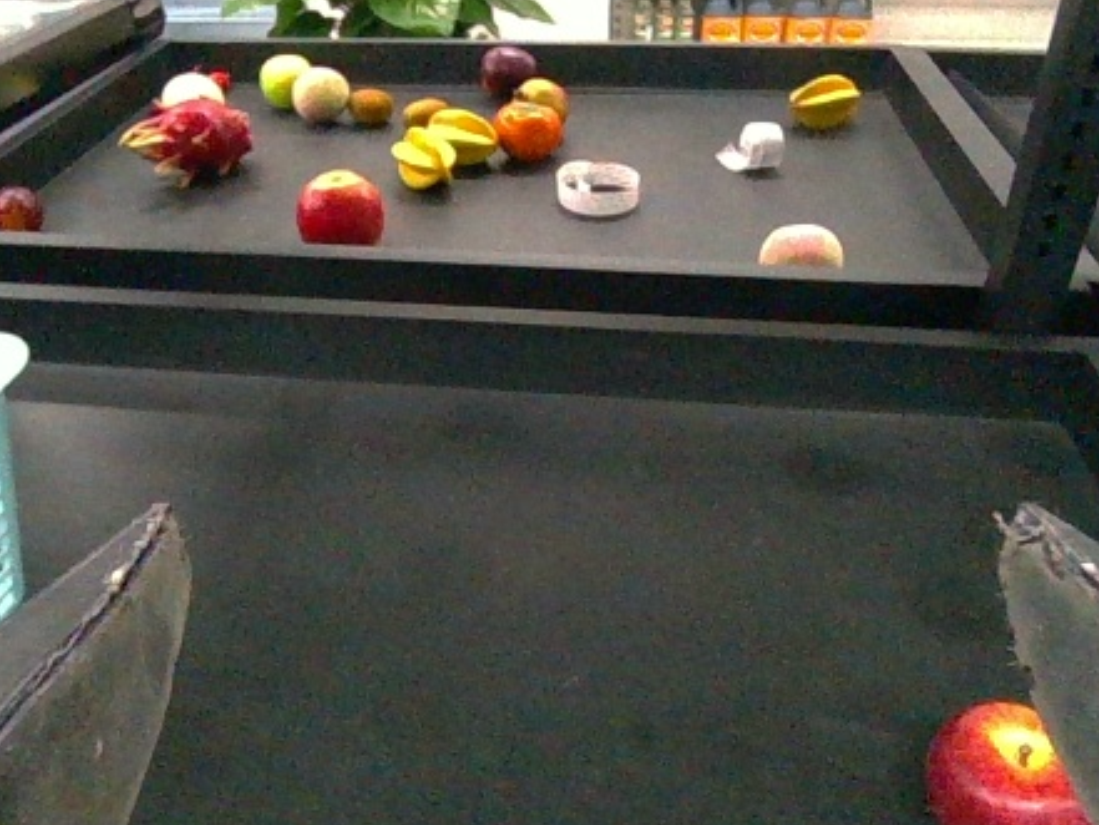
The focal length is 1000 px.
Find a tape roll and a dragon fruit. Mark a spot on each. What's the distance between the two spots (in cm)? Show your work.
Tape roll: at (596, 185), depth: about 116.6 cm
Dragon fruit: at (195, 143), depth: about 119.7 cm
Offset in the image plane: about 48.4 cm
Depth offset = 119.7 - 116.6 = 3.1 cm
Distance = sqrt(offset in the image plane^2 + depth offset^2) = sqrt(48.4^2 + 3.1^2) = 48.5 cm
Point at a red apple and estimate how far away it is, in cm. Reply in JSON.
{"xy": [1008, 788], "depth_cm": 46.6}
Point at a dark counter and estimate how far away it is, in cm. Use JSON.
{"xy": [542, 569], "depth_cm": 67.1}
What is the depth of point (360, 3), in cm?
220.1
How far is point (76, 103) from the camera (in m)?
1.31
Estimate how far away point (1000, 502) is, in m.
0.71
